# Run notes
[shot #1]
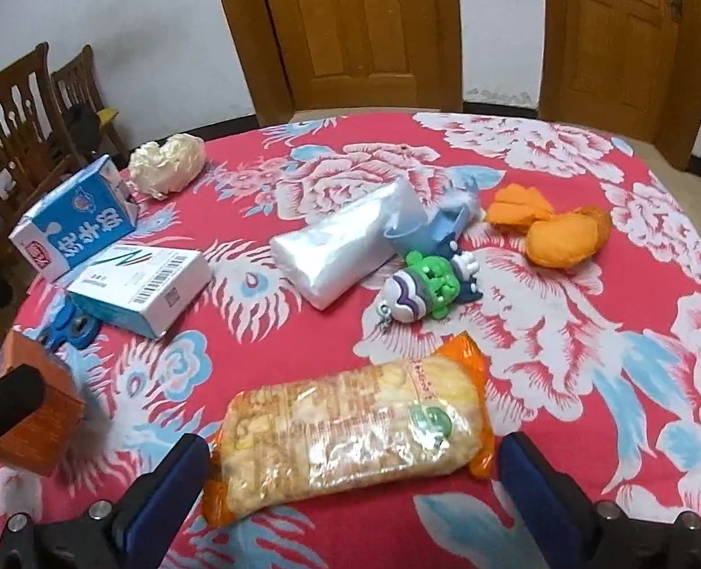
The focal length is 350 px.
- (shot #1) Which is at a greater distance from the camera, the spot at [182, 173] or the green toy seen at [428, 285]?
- the spot at [182, 173]
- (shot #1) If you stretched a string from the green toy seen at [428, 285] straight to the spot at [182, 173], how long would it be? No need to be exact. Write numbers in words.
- two hundred twenty-seven millimetres
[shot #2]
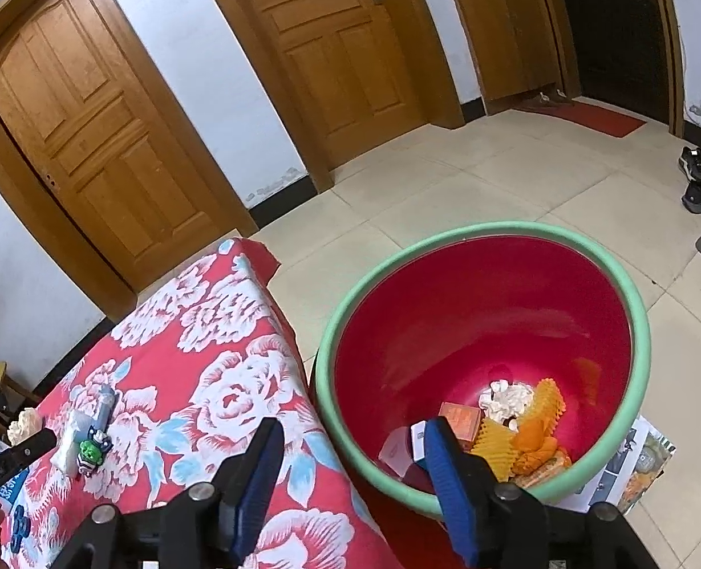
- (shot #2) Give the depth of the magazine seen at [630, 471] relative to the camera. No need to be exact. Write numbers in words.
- two hundred seventy-two millimetres
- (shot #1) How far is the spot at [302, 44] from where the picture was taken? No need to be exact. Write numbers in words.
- one thousand four hundred ninety-nine millimetres
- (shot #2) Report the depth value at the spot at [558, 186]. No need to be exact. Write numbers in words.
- one thousand one hundred sixty-six millimetres
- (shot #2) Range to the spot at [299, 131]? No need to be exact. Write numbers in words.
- one thousand five hundred ninety-three millimetres
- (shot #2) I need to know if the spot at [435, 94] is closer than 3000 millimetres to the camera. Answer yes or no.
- yes
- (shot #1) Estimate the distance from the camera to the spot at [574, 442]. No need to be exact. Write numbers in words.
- one hundred millimetres
